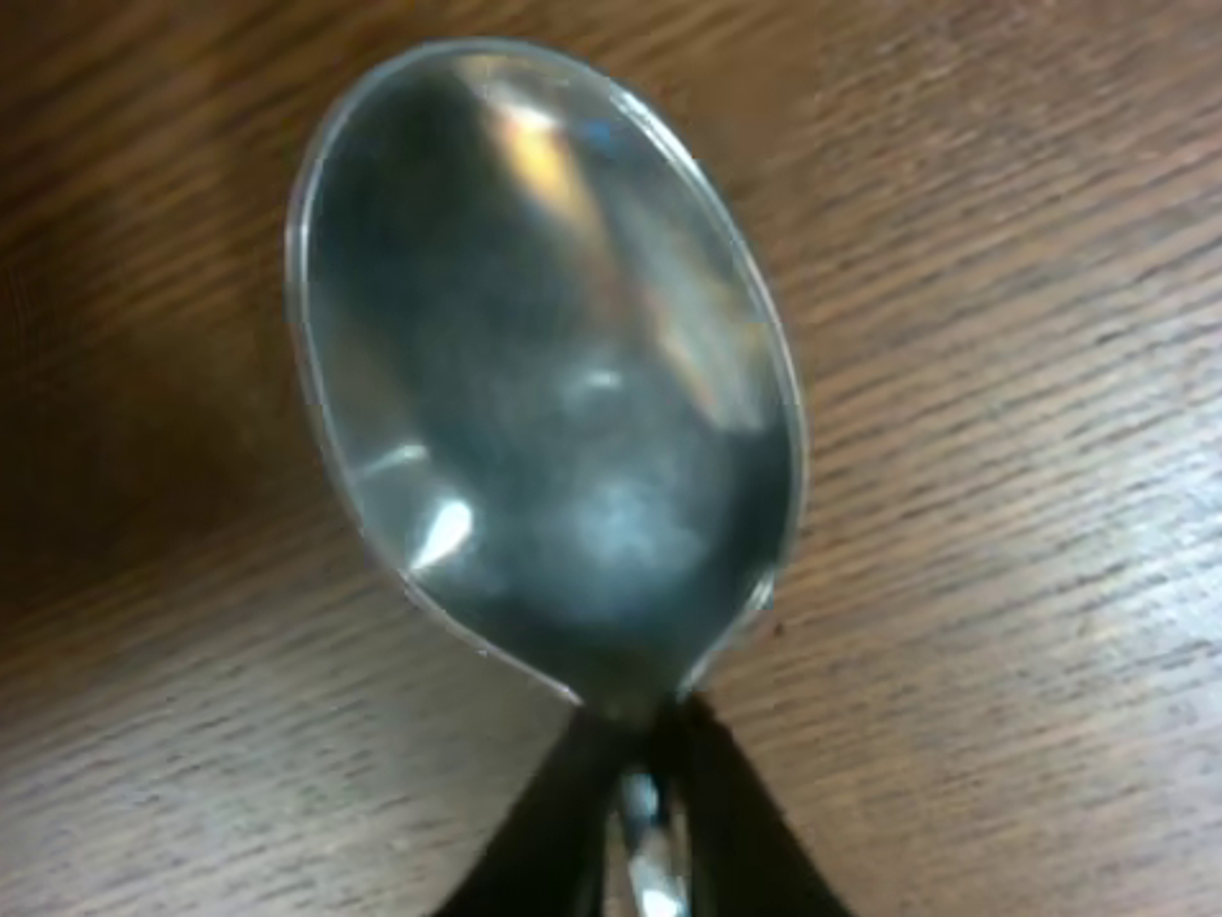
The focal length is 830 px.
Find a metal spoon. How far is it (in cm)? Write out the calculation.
Location: (549, 380)
Edges: (390, 62), (697, 676)
Apparent size = sqrt((697 - 390)**2 + (676 - 62)**2) = 686 px
Physical size ~ 7.0 cm
Depth = focal length * physical size / apparent size = 830 * 7.0 / 686 = 8.5 cm
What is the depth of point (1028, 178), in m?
0.076
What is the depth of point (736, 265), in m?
0.079
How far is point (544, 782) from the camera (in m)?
0.074
